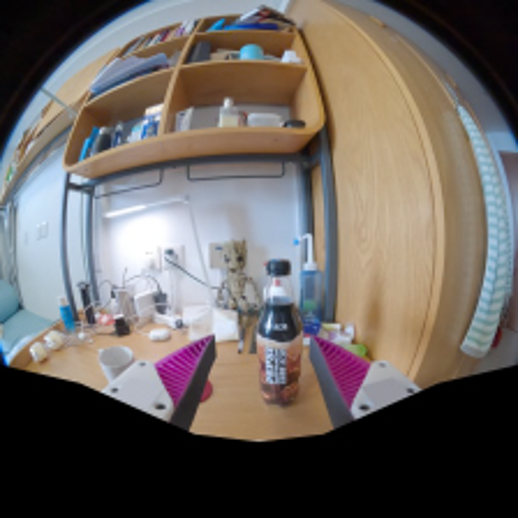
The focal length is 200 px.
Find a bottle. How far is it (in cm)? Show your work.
Location: (278, 329)
Opposite edges: (257, 331), (301, 331)
Size in pixels = 301 - 257 = 44 px
Real size ~ 5.8 cm
Depth = focal length * real size / size in pixels = 200 * 5.8 / 44 = 26.4 cm
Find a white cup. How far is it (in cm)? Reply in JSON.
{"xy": [114, 359], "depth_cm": 29.5}
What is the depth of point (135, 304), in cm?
56.4
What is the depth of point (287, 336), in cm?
24.4
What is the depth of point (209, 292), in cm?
72.0
